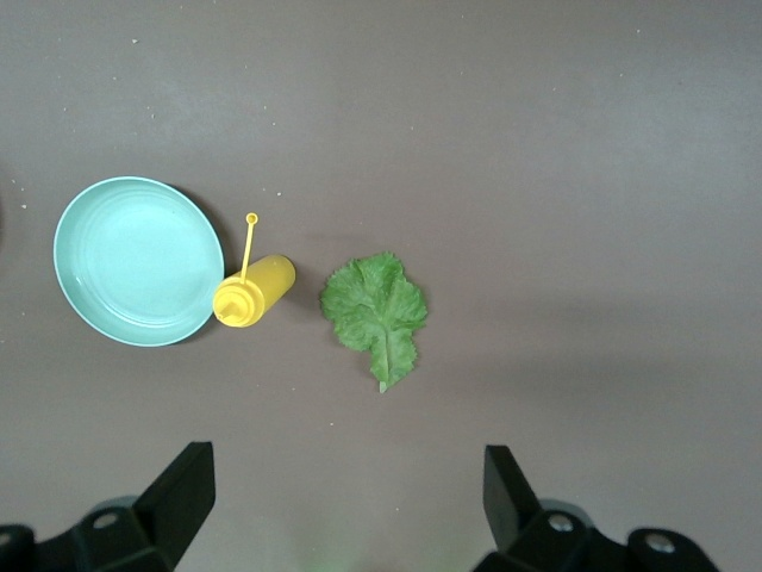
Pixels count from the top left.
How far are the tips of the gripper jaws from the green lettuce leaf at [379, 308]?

38.5 centimetres

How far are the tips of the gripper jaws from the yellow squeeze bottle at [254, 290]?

27.8 centimetres

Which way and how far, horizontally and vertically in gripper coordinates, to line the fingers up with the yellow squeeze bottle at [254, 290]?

10.4 centimetres left, 2.9 centimetres up

